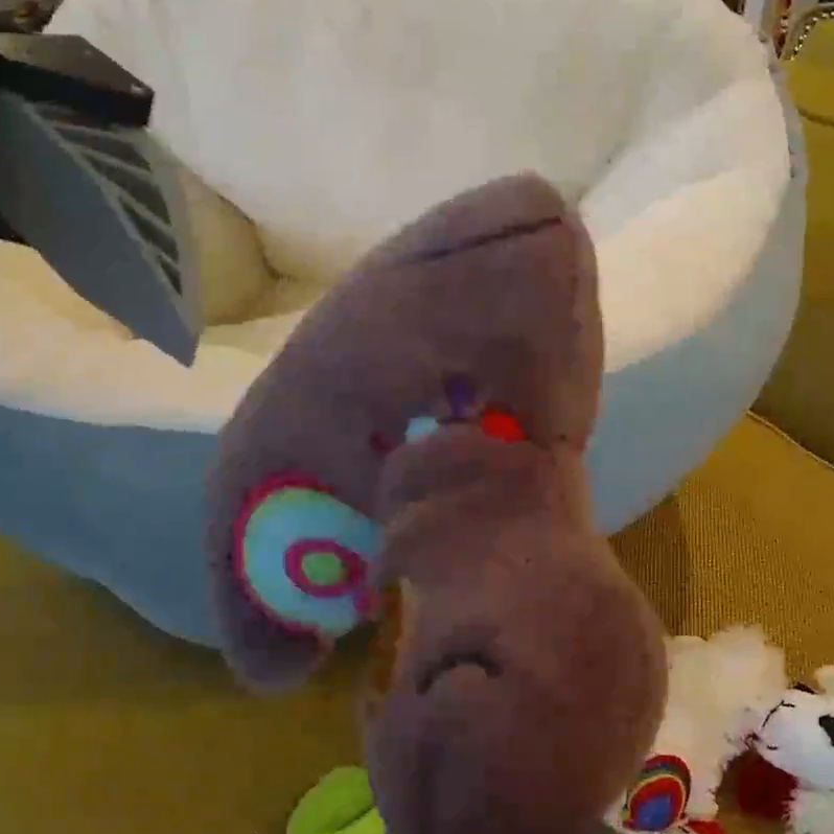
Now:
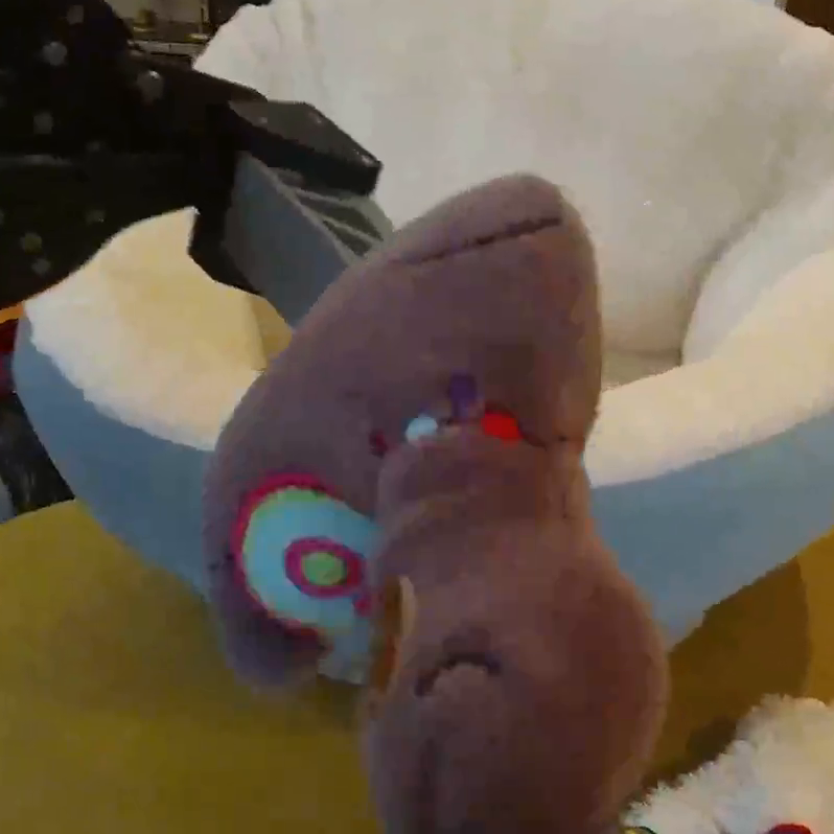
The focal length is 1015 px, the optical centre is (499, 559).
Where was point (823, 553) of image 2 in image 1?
[696, 488]
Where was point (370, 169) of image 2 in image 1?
[141, 99]
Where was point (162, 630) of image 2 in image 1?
[34, 613]
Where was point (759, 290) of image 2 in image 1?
[618, 232]
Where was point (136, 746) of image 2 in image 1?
[9, 730]
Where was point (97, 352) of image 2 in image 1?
out of view
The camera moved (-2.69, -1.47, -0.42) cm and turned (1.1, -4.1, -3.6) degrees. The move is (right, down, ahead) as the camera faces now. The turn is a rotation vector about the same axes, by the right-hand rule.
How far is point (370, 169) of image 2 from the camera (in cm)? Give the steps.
In image 1: (141, 99)
Lens distortion: too large to triangulate
Estimated depth: about 21.7 cm
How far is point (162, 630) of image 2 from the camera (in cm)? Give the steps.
In image 1: (34, 613)
Lens distortion: too large to triangulate
Estimated depth: about 56.4 cm
